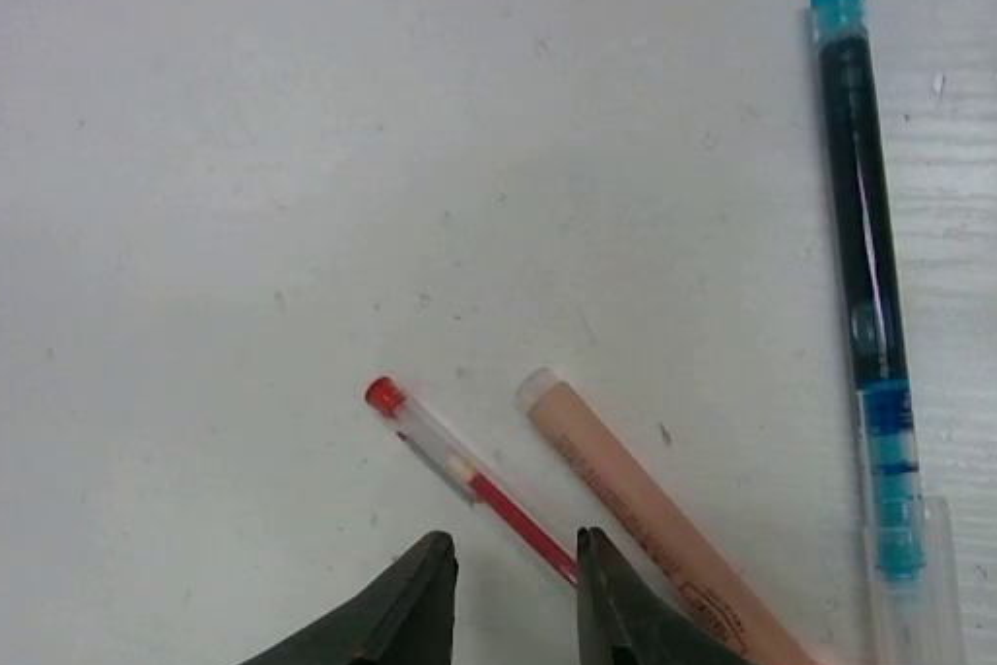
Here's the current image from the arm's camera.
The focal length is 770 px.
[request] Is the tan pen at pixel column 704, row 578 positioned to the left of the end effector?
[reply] no
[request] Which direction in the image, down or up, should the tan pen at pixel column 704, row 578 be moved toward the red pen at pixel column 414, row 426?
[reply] up
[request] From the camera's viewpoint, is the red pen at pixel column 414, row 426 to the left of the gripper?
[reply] yes
